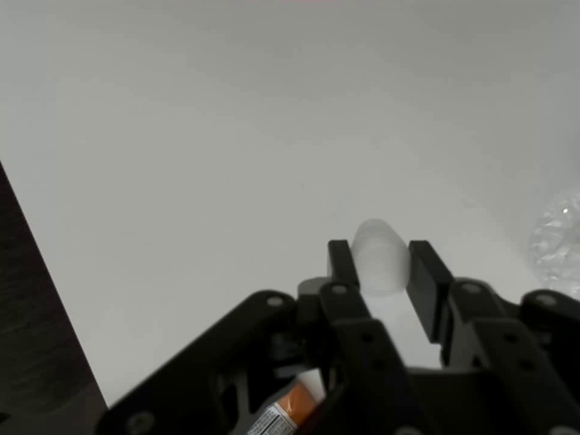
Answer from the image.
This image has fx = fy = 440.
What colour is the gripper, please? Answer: The gripper is black.
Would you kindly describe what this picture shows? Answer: A black two-fingered gripper holds a small whitish, rounded object above a pale surface, with a clear, shiny item at the right edge and part of an orange and white labelled item near the bottom.
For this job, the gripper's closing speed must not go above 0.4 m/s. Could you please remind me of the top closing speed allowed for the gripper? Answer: The gripper's closing speed is limited to 0.4 m/s.
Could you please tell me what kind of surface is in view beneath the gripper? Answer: A plain, pale tabletop
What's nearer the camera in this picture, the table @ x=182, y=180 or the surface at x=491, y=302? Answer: The surface at x=491, y=302
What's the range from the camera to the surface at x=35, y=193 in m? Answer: Around 0.275 m
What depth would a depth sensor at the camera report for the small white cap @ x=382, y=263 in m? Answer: Around 0.164 m
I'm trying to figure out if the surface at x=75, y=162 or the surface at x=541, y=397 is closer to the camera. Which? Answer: The surface at x=541, y=397
